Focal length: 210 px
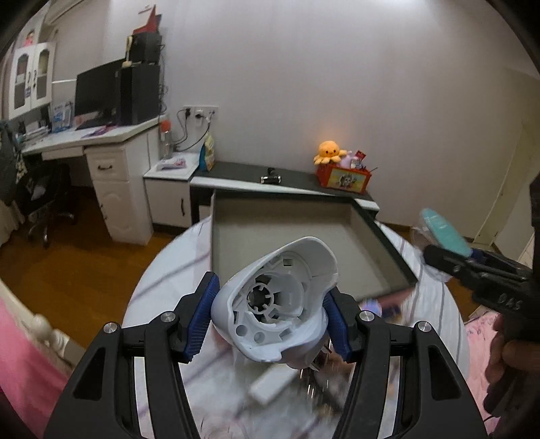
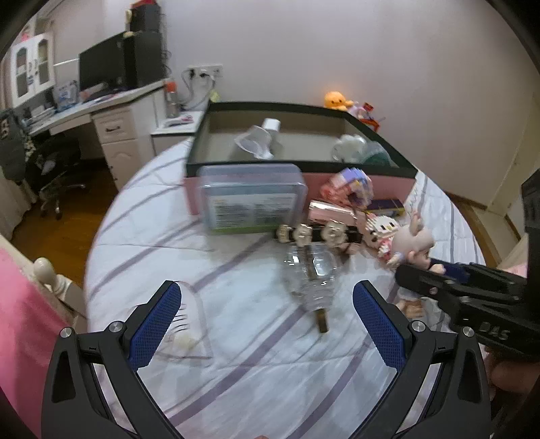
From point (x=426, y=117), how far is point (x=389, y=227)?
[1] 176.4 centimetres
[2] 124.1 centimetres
1
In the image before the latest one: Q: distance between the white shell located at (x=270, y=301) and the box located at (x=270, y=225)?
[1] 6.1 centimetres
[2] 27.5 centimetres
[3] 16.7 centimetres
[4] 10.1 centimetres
2
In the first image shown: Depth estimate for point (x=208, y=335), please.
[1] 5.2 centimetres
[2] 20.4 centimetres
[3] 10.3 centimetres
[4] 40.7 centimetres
2
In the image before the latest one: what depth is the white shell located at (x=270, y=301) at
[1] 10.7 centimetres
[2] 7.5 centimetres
1
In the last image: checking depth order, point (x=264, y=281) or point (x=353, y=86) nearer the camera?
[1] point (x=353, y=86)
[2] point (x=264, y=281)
2
